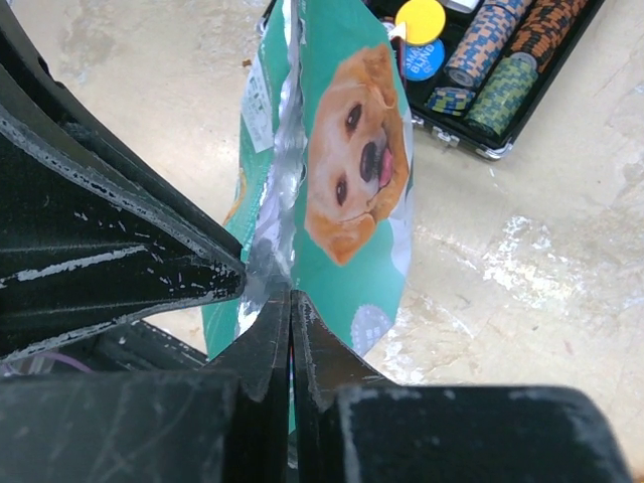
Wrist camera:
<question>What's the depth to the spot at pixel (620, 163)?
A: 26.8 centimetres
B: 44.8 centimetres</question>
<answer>B: 44.8 centimetres</answer>
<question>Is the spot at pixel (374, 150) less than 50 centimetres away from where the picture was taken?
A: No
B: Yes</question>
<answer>B: Yes</answer>
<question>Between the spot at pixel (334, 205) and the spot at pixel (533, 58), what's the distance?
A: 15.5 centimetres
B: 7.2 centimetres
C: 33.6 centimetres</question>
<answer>C: 33.6 centimetres</answer>
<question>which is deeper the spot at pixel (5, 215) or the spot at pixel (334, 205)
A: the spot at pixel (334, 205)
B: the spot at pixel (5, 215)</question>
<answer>A: the spot at pixel (334, 205)</answer>
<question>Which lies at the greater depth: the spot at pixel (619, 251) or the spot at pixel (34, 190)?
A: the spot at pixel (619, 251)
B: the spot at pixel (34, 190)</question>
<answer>A: the spot at pixel (619, 251)</answer>
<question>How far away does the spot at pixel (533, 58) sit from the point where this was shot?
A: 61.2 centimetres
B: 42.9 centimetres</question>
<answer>B: 42.9 centimetres</answer>
